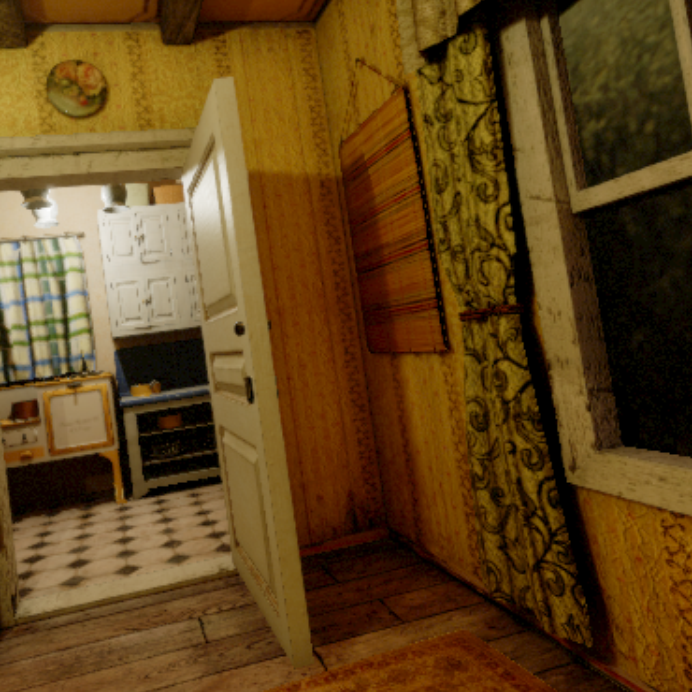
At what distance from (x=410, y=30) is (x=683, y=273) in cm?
123

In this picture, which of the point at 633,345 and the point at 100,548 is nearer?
the point at 633,345

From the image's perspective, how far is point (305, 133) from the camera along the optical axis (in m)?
3.30

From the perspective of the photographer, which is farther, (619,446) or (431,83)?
(431,83)

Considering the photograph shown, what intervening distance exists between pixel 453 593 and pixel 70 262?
13.6 ft

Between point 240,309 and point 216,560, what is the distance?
168 cm

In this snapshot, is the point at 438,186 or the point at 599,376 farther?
the point at 438,186

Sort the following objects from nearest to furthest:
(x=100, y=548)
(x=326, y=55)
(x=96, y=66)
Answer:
(x=96, y=66) < (x=326, y=55) < (x=100, y=548)

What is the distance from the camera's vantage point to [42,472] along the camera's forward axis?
16.6 ft

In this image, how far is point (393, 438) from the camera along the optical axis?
3183 millimetres

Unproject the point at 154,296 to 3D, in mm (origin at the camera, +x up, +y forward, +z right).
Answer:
(436, 4989, -1679)

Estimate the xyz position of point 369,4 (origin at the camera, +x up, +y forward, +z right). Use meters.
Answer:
(1.58, 2.72, 0.10)

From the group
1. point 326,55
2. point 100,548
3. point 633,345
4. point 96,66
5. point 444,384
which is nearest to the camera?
point 633,345

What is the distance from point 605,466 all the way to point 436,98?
1.31 m

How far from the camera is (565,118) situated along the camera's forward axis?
1881 mm

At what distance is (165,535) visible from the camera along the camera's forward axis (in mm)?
3796

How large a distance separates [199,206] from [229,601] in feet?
6.00

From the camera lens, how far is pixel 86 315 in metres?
5.15

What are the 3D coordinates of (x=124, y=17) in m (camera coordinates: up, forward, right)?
(1.72, 2.88, -1.16)

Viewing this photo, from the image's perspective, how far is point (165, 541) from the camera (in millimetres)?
3687

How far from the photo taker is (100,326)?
5.27m

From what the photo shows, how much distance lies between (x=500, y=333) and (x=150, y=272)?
12.2 feet

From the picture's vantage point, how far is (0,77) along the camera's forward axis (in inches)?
106
